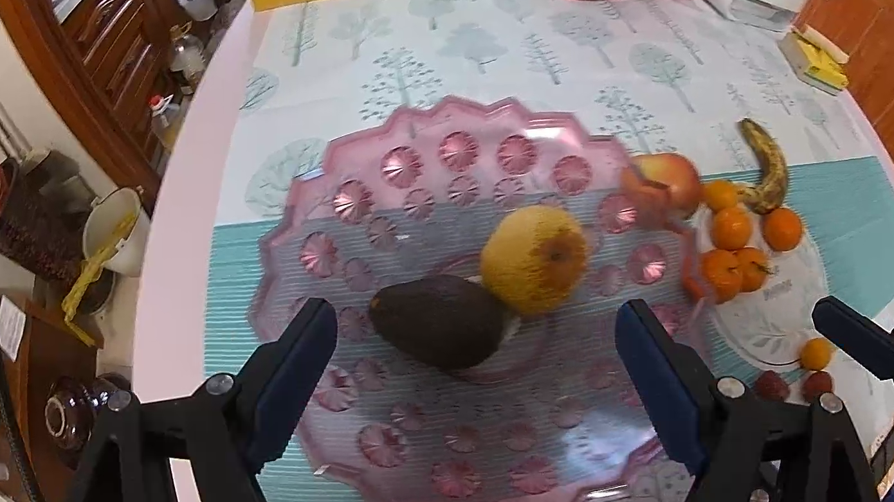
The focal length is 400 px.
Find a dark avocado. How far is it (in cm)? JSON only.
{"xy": [446, 321], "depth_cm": 21.2}
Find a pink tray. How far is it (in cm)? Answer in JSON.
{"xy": [546, 431], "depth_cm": 20.5}
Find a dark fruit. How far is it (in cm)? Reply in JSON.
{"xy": [771, 387], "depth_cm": 21.9}
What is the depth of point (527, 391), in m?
0.234
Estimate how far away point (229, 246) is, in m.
0.276
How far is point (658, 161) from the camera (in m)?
0.285
